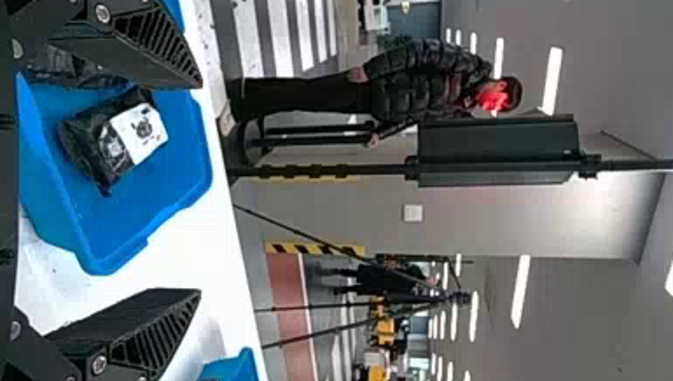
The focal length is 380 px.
Question: the depth at the surface at (542, 275)? Give it in m.
Answer: about 4.25 m

Question: Report the depth value at the surface at (644, 88). Give it in m.
Answer: about 2.58 m

Question: depth of the surface at (619, 77)
Give it in m.
Answer: about 2.87 m

Question: I'm trying to tell which is farther from the camera, the surface at (74, 102) or the surface at (252, 187).
Answer: the surface at (252, 187)

Question: At what distance from the camera does the surface at (252, 357) appear? Give it in m.
Answer: about 0.67 m

Question: Give the depth of the surface at (575, 331) relative to the camera. Give it in m.
Answer: about 3.46 m

Question: Can you measure the surface at (644, 88) to the surface at (619, 77)? Give it in m.
Answer: about 0.33 m

Question: I want to know how far the surface at (542, 275) is from the surface at (575, 331). Give it in m.
Answer: about 0.87 m

